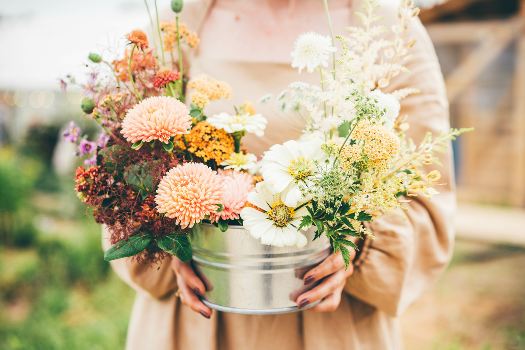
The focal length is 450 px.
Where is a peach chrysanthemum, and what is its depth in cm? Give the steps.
Pixel: (155, 120)
Endpoints: (121, 127), (189, 113)
Size in the image = √((189 - 121)² + (127 - 113)²) = 69 px
Physical size ≈ 8.9 cm
Depth = focal length · physical size / size in the image = 450 · 8.9 / 69 = 58.0 cm
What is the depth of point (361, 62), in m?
0.633
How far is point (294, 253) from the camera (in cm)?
64.0
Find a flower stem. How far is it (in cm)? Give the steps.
Pixel: (179, 50)
Endpoints: (176, 14), (181, 95)
Size in the image = √((181 - 176)² + (95 - 14)²) = 81 px
Physical size ≈ 12.4 cm
Depth = focal length · physical size / size in the image = 450 · 12.4 / 81 = 68.9 cm
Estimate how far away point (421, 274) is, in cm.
88.7
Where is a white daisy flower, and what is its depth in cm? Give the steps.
Pixel: (292, 168)
Endpoints: (274, 192), (316, 137)
Size in the image = √((316 - 274)² + (192 - 137)²) = 69 px
Physical size ≈ 8.8 cm
Depth = focal length · physical size / size in the image = 450 · 8.8 / 69 = 57.4 cm
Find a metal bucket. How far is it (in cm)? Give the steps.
Pixel: (253, 270)
Endpoints: (193, 263), (318, 282)
Size in the image = √((318 - 193)² + (282 - 263)²) = 126 px
Physical size ≈ 18.3 cm
Depth = focal length · physical size / size in the image = 450 · 18.3 / 126 = 65.4 cm
